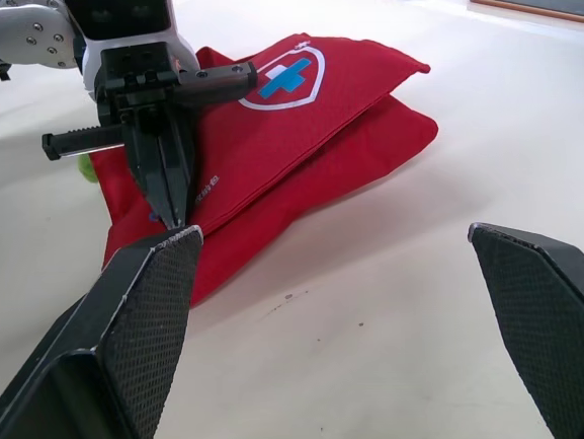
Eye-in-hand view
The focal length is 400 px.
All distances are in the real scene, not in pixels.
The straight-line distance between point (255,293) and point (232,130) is 9.2 centimetres.
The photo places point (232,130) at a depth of 22.4 centimetres.
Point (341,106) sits 20.7 centimetres from the camera.
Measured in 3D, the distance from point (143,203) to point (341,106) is 12.0 centimetres.
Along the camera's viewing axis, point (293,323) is 18.4 centimetres out.
